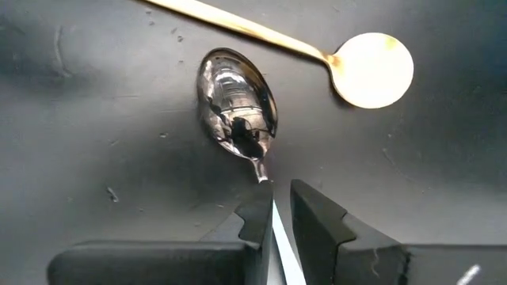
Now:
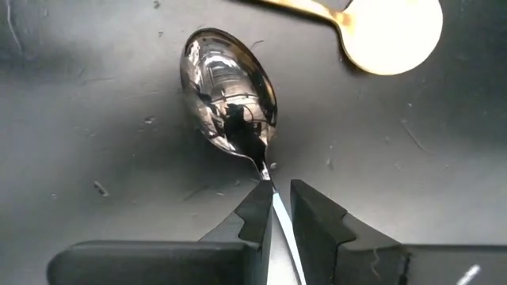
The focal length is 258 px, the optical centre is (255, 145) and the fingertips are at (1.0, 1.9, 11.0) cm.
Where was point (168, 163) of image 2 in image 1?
[177, 175]
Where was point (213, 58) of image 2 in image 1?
[224, 74]
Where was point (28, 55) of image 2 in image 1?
[67, 73]
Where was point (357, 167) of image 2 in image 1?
[344, 189]
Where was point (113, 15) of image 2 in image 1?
[142, 45]
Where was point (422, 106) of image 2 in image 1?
[400, 137]
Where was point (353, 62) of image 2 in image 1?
[342, 96]
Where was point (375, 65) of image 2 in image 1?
[361, 99]
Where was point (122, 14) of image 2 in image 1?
[150, 45]
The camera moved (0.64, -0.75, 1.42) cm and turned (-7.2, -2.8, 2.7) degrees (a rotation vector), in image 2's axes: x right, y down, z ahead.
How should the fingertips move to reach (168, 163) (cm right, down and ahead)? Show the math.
In image 1: (177, 175)
Lens distortion: small
Without the rotation = (177, 175) rotated by (7.2, 2.8, -2.7) degrees = (192, 146)
Disparity in x = 192 - 168 = 24 px
Pixels from centre = 192 - 255 = -63 px
Depth = (focal length * move right - pixels from centre * move ahead) / disparity = (258 * 0.64 - (-63) * 1.42) / 24 = (165.12 - (-89.46)) / 24 = 254.58 / 24 = 10.6 cm
Right of the camera = (x - centre x) * depth / focal length = (168 - 255) * 10.6 / 258 = -3.6 cm
Down from the camera = (y - centre y) * depth / focal length = (163 - 145) * 10.6 / 258 = 0.7 cm
Offset = (right, down, depth) - fingertips = (-3.6, 0.7, 10.6) - (1.0, 1.9, 11.0) = (-4.6, -1.2, -0.4) cm
Is that point where the fingertips would close? maybe
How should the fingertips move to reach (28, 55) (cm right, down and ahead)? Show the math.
In image 1: (67, 73)
Lens distortion: small
Without the rotation = (67, 73) rotated by (7.2, 2.8, -2.7) degrees = (75, 49)
Disparity in x = 75 - 28 = 47 px
Pixels from centre = 75 - 255 = -180 px
Depth = (focal length * move right - pixels from centre * move ahead) / disparity = (258 * 0.64 - (-180) * 1.42) / 47 = (165.12 - (-255.6)) / 47 = 420.72 / 47 = 9.0 cm
Right of the camera = (x - centre x) * depth / focal length = (28 - 255) * 9.0 / 258 = -7.9 cm
Down from the camera = (y - centre y) * depth / focal length = (55 - 145) * 9.0 / 258 = -3.1 cm
Offset = (right, down, depth) - fingertips = (-7.9, -3.1, 9.0) - (1.0, 1.9, 11.0) = (-8.9, -5.0, -2.0) cm
Is that point where the fingertips would close? no
